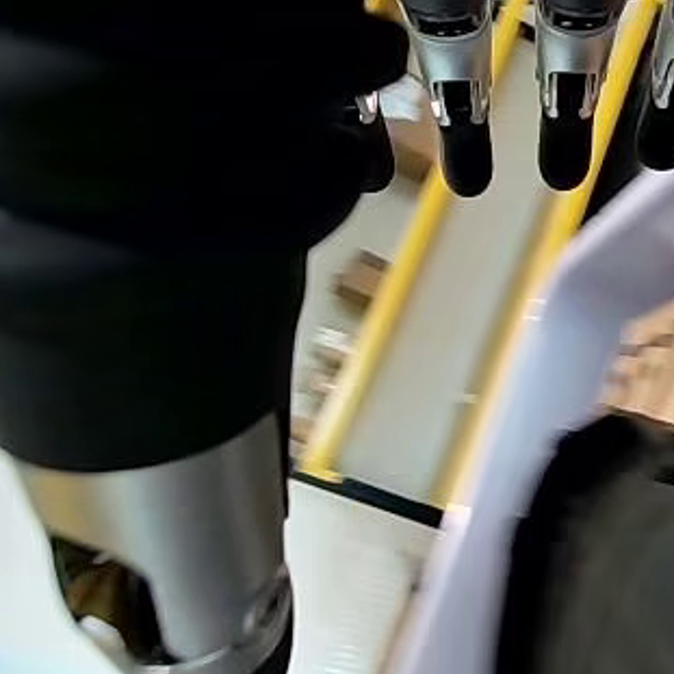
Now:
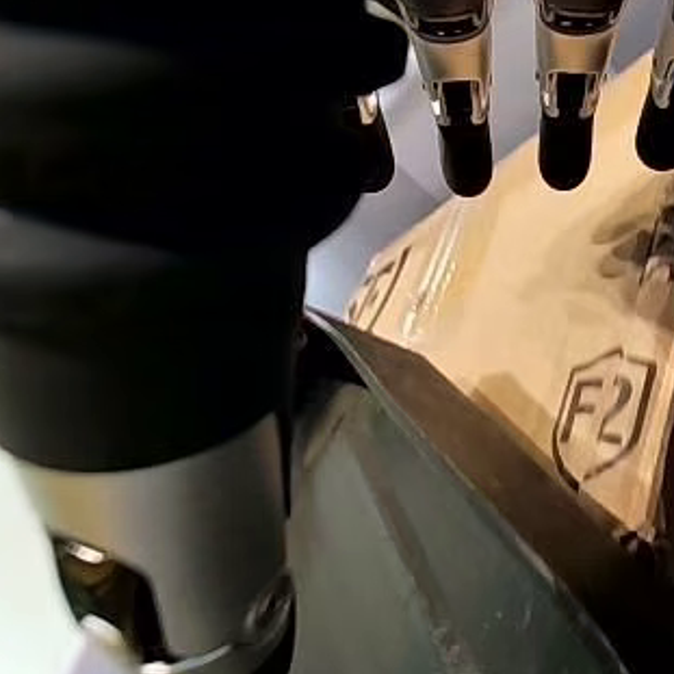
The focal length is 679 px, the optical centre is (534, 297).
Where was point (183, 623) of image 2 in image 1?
on the gripper
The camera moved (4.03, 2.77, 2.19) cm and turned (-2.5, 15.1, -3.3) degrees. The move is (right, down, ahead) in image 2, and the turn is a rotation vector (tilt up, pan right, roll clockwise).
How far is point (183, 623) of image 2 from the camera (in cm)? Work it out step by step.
Same point in image 1: it moves with the camera, so can't triangulate
Estimated depth ≈ 8.2 cm
